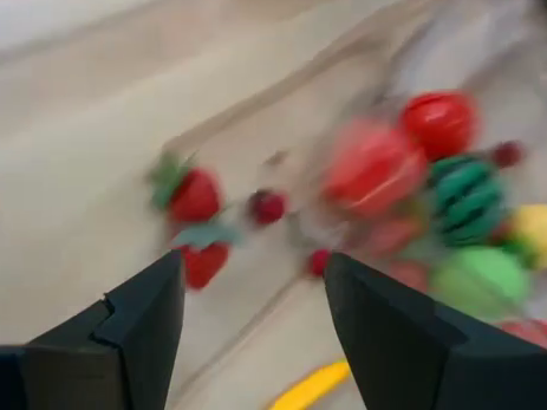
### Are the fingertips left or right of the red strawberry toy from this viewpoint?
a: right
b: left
a: right

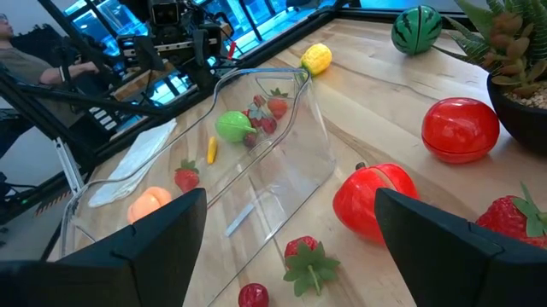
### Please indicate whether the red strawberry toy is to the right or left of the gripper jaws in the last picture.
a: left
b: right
a: left

